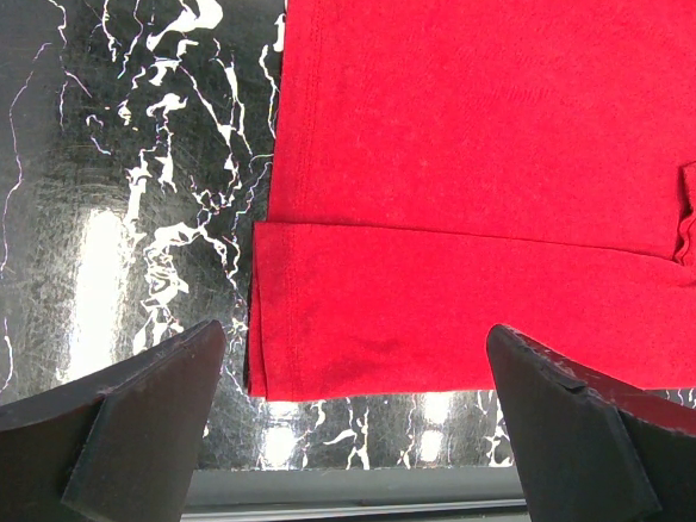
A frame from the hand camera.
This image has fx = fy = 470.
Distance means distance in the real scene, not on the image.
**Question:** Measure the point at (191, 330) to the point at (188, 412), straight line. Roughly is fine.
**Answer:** 2 cm

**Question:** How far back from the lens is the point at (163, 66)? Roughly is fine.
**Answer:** 28 cm

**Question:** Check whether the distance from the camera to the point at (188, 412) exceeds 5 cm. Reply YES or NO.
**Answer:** YES

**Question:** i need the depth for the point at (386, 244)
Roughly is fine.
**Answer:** 32 cm

